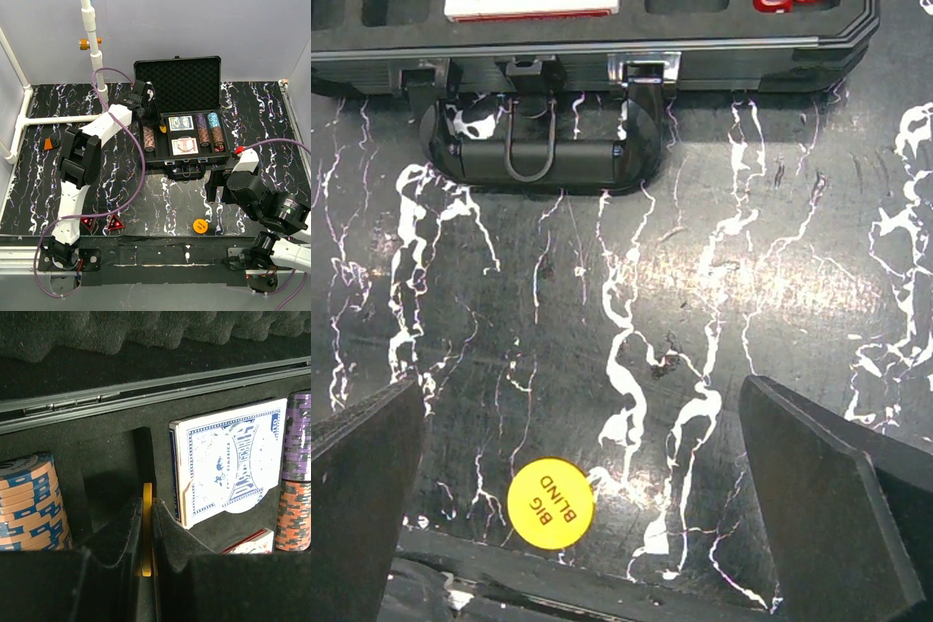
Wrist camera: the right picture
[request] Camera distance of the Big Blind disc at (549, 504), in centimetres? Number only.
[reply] 31.0
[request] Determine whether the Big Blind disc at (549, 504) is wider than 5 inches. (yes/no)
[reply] No
